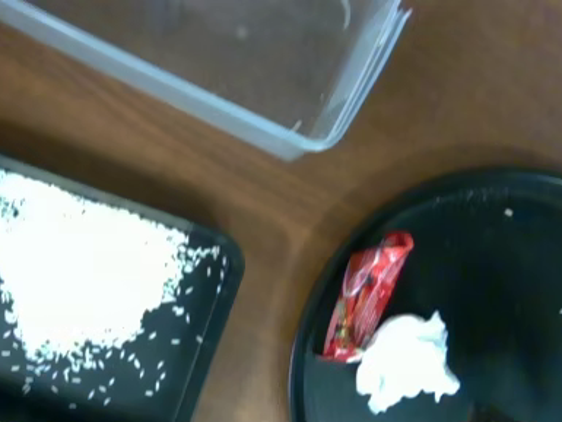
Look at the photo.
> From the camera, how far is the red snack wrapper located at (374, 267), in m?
0.362 metres.
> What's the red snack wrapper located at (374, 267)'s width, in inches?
1.5 inches.
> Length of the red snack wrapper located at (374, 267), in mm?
111 millimetres.
